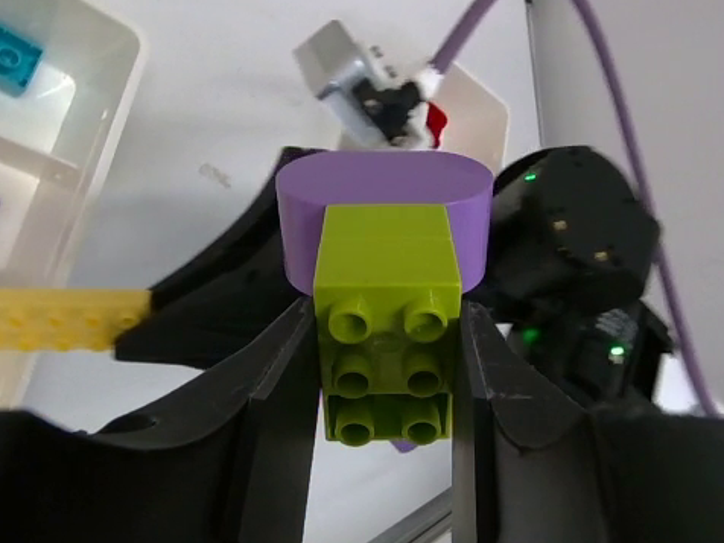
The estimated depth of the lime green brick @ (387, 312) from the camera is 130 millimeters.
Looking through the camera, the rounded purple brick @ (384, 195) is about 162 millimeters away.
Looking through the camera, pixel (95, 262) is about 445 millimeters away.
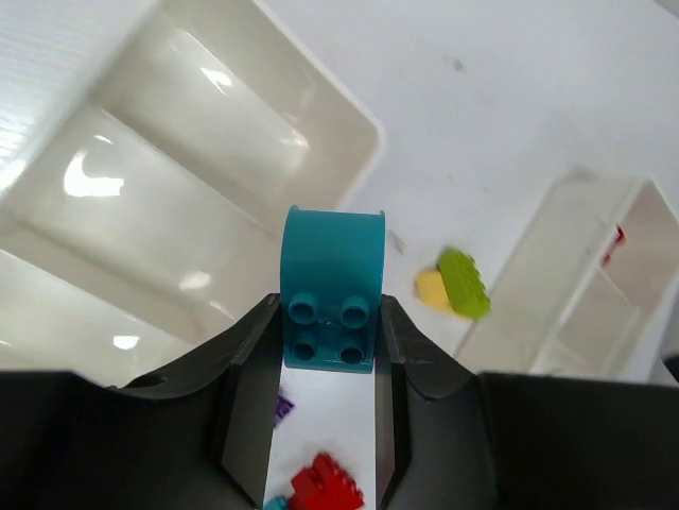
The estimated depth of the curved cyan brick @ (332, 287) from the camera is 131 millimeters.
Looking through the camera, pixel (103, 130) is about 263 millimeters away.
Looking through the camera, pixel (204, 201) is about 301 millimeters away.
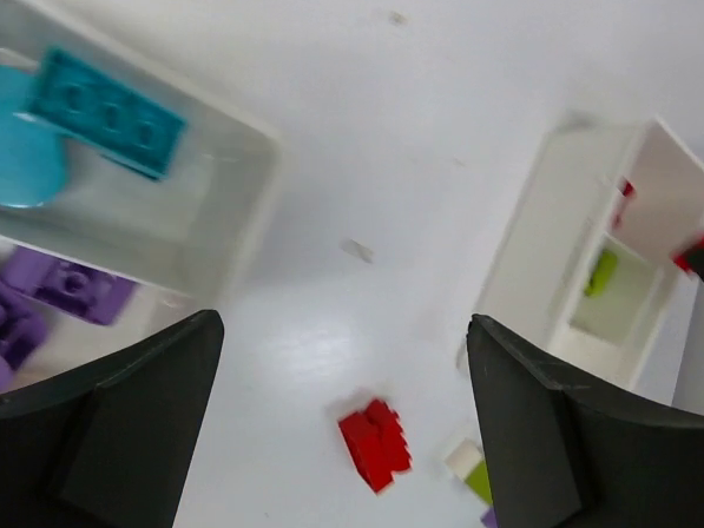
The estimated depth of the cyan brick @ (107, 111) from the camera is 218 millimeters.
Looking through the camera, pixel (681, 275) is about 420 millimeters away.
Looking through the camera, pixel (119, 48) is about 174 millimeters away.
